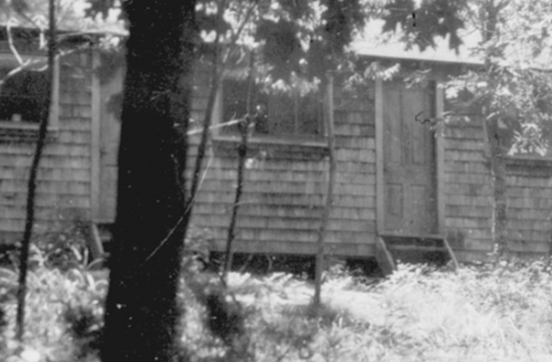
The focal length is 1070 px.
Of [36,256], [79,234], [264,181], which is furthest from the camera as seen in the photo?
[264,181]

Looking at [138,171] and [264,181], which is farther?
[264,181]

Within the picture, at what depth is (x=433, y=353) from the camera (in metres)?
9.81

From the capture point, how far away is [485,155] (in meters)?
17.6

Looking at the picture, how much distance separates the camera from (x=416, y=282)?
13055 mm

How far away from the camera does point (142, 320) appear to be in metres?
5.46

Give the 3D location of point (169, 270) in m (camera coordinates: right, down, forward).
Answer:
(-0.56, 0.46, 5.54)

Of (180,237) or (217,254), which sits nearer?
(180,237)

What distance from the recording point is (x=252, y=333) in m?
9.06

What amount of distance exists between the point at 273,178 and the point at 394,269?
2.24 meters

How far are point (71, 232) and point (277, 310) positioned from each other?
397 centimetres

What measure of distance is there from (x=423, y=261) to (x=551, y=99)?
320cm

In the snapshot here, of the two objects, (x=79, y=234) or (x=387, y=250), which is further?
(x=387, y=250)

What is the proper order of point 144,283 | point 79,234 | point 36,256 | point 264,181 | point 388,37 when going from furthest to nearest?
point 264,181 → point 79,234 → point 36,256 → point 388,37 → point 144,283

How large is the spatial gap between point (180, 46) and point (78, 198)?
972cm

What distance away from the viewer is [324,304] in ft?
36.9

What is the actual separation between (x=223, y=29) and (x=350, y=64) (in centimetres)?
190

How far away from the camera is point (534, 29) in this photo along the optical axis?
14.5m

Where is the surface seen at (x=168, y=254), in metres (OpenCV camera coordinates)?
(-0.56, 0.38, 5.52)

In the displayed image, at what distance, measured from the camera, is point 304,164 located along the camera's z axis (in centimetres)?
1643

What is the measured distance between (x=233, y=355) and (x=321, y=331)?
1217 millimetres

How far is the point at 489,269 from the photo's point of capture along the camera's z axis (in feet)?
47.7

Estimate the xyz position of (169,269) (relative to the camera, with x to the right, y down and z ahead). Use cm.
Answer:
(-56, 46, 554)
